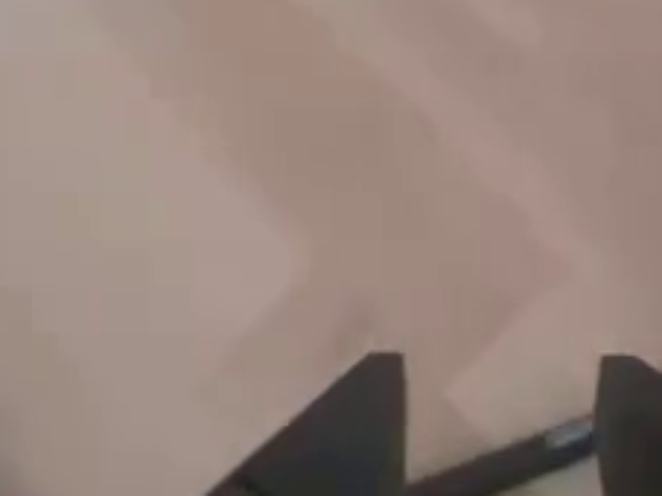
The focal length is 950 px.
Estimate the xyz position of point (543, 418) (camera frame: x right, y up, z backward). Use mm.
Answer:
(55, -44, -237)

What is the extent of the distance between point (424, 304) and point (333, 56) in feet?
0.260

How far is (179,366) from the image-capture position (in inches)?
10.18

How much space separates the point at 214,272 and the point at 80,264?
3.9 centimetres

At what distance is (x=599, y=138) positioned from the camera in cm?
25.5

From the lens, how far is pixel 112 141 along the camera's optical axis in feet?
0.925

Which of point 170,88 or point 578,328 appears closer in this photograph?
point 578,328

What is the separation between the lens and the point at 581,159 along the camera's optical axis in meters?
0.254

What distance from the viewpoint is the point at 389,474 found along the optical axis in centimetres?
7.9

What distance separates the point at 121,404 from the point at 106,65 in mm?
102

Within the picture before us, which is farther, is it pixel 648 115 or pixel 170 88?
pixel 170 88

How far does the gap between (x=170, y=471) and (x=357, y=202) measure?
0.087m

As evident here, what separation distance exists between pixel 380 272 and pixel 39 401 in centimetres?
9.8

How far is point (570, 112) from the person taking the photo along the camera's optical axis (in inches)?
10.18

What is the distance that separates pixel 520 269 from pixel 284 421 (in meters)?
0.074

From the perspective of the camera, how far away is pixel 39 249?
0.905 ft

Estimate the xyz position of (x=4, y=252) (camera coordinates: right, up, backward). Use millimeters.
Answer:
(-91, -1, -278)

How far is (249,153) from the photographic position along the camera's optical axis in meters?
0.273

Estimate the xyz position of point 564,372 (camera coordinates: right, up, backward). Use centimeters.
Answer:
(6.1, -3.2, -23.9)

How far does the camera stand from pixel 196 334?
26.0 cm
